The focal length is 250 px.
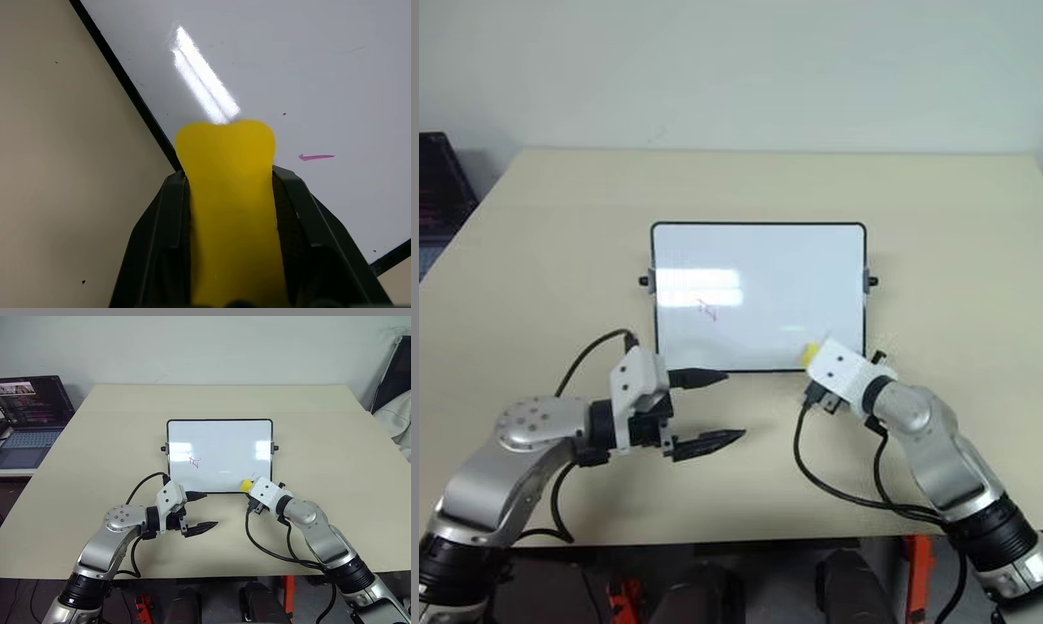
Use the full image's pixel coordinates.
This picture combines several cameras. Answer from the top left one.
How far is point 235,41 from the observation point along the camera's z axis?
0.12 meters

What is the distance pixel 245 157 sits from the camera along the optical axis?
8.9 cm

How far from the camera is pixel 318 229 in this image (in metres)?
0.06

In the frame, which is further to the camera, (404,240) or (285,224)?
(404,240)

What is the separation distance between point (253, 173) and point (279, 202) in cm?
1.3

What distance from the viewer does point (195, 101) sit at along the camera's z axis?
112 mm

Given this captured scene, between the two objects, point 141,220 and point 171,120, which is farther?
point 171,120

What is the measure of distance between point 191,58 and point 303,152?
65 mm

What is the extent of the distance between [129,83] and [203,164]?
0.171ft

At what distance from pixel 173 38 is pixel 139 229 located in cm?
8.8

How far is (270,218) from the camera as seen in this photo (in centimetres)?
8.1

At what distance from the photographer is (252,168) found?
0.09 meters

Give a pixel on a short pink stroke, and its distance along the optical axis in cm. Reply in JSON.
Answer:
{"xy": [317, 157], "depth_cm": 10.9}

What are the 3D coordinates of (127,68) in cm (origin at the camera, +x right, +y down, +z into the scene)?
(-3.3, -3.8, 11.1)

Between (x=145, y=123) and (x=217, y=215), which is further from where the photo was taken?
(x=145, y=123)

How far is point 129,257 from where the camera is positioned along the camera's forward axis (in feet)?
0.20

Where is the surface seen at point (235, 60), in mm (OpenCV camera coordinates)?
(15, -43, 116)

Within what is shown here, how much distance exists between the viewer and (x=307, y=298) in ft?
0.22
